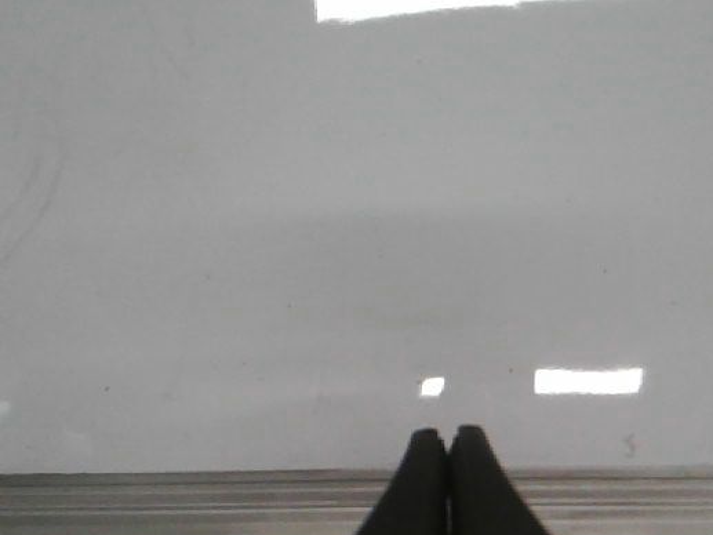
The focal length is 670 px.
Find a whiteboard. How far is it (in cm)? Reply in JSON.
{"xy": [415, 225], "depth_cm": 16.9}
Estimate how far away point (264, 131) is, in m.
0.17
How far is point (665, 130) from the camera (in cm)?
16.9
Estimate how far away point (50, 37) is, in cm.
17.4
